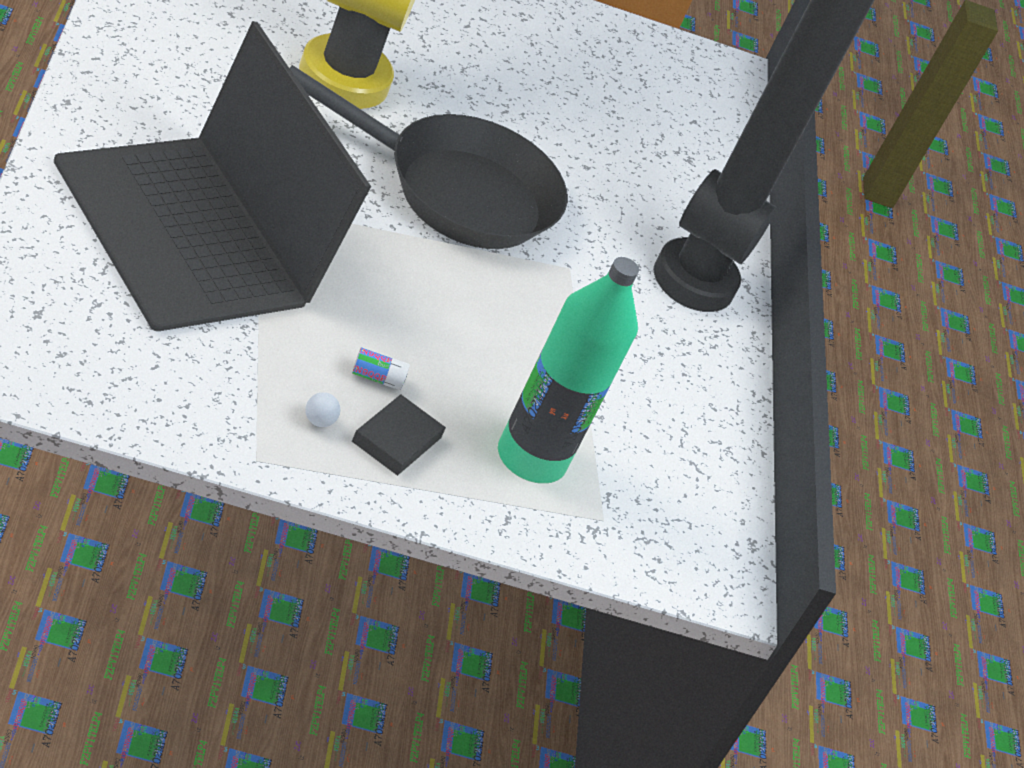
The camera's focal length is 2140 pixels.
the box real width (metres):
0.07
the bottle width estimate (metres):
0.09
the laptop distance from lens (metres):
2.65
